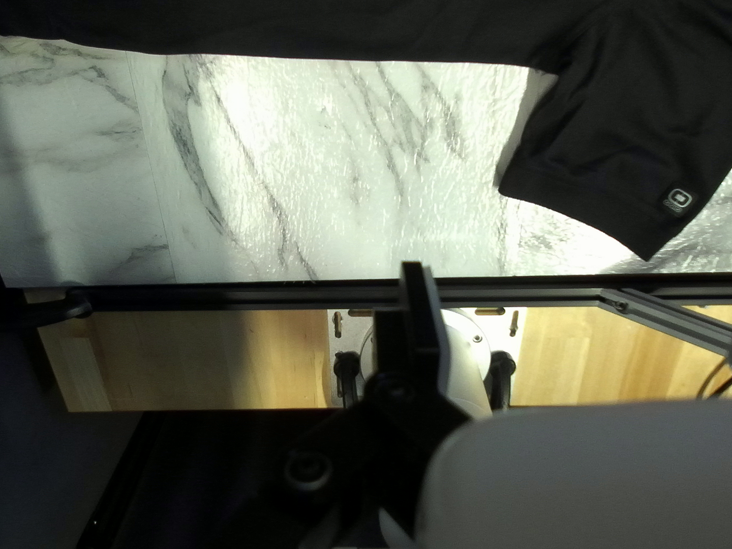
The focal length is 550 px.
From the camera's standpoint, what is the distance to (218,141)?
0.437 metres

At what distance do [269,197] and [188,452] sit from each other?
52.0cm

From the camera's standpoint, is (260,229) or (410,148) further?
(260,229)

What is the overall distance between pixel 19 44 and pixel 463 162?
1.132ft

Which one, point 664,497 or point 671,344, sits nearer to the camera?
point 664,497

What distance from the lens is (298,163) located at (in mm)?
447

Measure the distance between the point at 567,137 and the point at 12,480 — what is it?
0.603m

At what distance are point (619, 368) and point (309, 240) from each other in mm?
340

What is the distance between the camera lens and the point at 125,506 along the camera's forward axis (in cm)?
74.6

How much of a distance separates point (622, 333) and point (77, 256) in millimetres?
515

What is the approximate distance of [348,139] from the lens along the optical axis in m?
0.438

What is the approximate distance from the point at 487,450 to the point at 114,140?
0.443 meters

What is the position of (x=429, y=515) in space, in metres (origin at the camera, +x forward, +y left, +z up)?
(0.069, -0.008, -0.030)

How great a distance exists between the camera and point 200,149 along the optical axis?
440 millimetres

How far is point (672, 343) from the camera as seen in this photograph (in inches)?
21.49

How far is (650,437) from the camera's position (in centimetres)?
7.2

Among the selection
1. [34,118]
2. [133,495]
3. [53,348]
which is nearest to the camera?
[34,118]

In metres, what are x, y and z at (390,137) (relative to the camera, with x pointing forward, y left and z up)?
(0.437, -0.019, 0.108)

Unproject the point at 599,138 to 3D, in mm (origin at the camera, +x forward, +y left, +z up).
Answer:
(433, -181, 105)

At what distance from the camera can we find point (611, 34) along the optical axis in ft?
1.310

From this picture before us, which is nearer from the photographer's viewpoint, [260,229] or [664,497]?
[664,497]

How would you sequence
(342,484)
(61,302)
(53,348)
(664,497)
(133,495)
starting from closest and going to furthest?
(664,497), (342,484), (61,302), (53,348), (133,495)

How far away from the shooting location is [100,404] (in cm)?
58.0
